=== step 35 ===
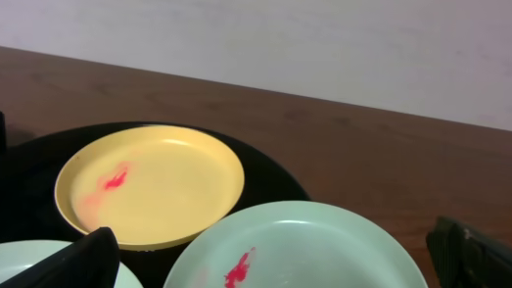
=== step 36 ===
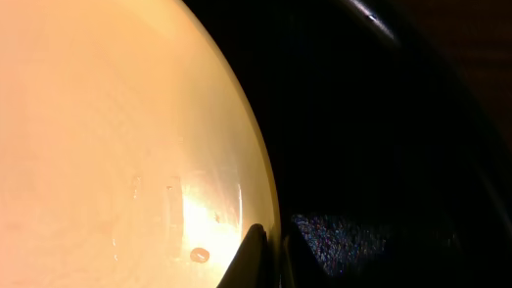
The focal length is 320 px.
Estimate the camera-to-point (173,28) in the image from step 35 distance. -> 0.571 m
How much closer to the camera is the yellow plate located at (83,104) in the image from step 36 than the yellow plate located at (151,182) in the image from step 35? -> 0.240 m
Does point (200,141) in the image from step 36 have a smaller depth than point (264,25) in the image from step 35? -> Yes
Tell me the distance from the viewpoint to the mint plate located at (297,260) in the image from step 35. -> 0.279 m
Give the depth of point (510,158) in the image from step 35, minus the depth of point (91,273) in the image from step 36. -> 0.388 m
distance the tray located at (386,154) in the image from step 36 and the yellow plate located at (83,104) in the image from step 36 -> 0.101 m
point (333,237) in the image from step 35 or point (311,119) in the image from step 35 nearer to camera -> Point (333,237) in the image from step 35
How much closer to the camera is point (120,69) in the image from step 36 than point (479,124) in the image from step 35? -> 0.491 m
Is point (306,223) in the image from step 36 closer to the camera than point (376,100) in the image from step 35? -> Yes
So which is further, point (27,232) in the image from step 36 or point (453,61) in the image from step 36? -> Point (27,232) in the image from step 36
